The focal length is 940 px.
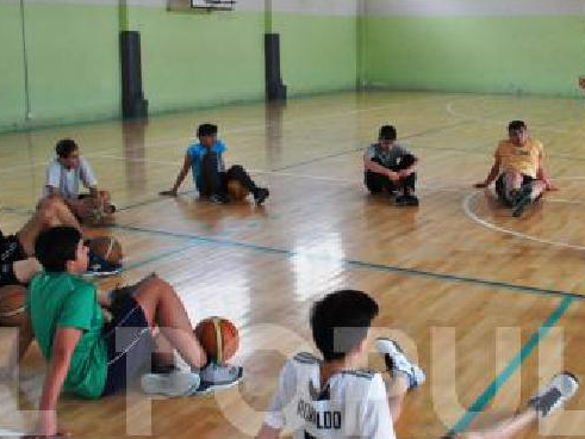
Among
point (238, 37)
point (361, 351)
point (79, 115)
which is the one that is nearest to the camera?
point (361, 351)

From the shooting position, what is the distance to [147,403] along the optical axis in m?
4.20

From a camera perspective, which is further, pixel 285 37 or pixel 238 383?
pixel 285 37

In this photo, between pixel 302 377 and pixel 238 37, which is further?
pixel 238 37

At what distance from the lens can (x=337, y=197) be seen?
8.99 metres

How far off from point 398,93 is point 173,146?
1112cm

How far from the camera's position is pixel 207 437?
385 cm

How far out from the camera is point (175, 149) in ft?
41.4

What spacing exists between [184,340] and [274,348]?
70cm

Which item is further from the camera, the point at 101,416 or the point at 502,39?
the point at 502,39

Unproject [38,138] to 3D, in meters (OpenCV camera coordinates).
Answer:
(-3.71, -1.18, 14.10)

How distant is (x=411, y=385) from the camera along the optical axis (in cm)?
427

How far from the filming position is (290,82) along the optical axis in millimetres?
21725

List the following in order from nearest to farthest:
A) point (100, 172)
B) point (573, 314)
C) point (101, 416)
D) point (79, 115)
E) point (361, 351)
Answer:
point (361, 351) < point (101, 416) < point (573, 314) < point (100, 172) < point (79, 115)

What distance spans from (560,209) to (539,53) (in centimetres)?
1476

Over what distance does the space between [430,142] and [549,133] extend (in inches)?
96.9

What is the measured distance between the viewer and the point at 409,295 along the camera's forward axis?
18.7 ft

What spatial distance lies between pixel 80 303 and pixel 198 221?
13.6 feet

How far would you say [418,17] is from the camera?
2359cm

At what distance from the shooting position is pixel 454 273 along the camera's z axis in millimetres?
6193

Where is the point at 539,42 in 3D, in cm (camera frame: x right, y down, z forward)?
(588, -422, 2202)

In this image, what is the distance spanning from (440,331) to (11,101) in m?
11.4

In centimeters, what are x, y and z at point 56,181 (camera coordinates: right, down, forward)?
(-188, -30, 766)
